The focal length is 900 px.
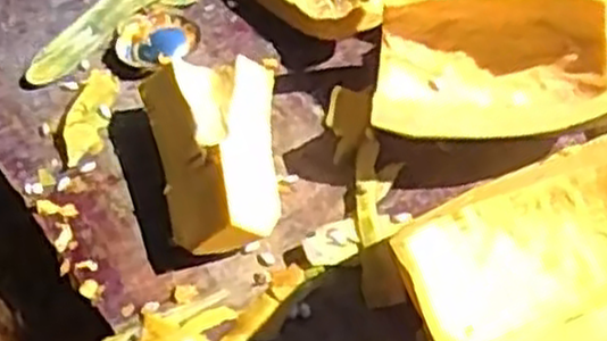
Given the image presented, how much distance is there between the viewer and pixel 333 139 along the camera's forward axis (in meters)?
0.637

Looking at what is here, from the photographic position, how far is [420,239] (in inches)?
20.19

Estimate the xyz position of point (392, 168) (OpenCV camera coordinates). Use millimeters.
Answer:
(60, -1, 606)

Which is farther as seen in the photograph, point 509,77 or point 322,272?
point 509,77

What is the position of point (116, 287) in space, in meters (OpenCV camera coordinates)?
(-0.120, 0.075, 0.577)

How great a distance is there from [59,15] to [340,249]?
359mm

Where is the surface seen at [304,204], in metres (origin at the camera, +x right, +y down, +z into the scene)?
(0.000, 0.022, 0.602)

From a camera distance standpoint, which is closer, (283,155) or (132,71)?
(283,155)

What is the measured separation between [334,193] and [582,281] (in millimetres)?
176

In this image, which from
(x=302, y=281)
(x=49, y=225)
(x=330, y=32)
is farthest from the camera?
(x=330, y=32)

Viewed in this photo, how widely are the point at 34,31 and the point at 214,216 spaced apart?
31.0cm

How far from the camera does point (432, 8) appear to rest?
24.50 inches

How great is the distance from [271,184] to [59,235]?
14.8 cm

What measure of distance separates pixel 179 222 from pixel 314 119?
5.29 inches

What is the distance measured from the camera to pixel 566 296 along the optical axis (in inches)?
19.58

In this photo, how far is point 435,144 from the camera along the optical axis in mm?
612

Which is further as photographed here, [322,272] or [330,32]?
[330,32]

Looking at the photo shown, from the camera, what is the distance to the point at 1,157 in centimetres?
66.7

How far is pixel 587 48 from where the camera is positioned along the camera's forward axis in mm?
631

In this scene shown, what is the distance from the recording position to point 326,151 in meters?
0.632

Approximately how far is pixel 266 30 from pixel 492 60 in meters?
0.191

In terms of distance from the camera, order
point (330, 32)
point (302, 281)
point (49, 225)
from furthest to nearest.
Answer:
1. point (330, 32)
2. point (49, 225)
3. point (302, 281)

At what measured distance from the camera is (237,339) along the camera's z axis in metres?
0.540
